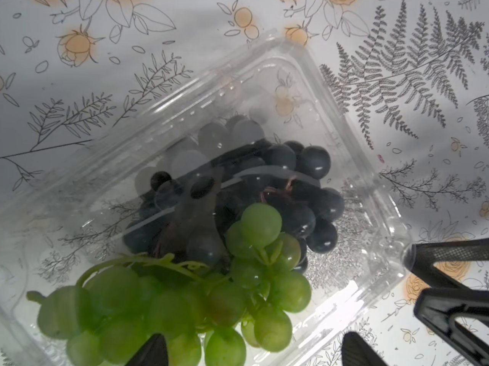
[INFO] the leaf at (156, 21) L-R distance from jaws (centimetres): 5.9 to the left
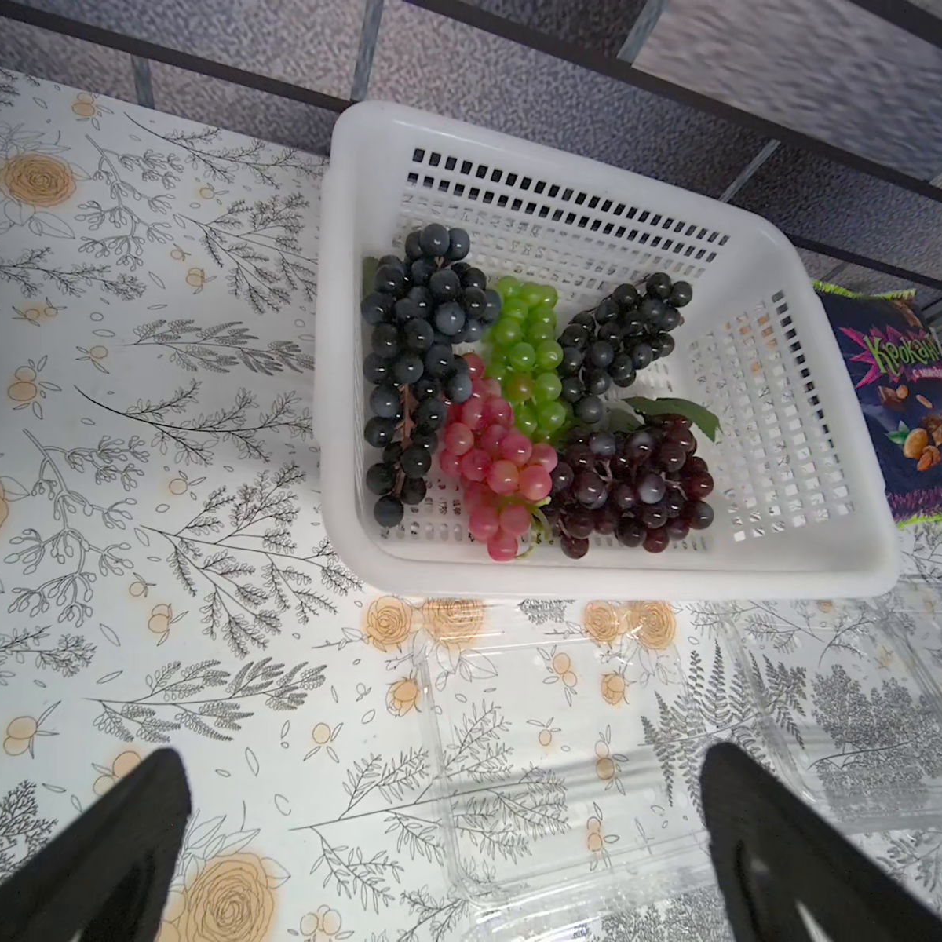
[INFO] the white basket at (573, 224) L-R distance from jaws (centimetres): 9.6 to the right
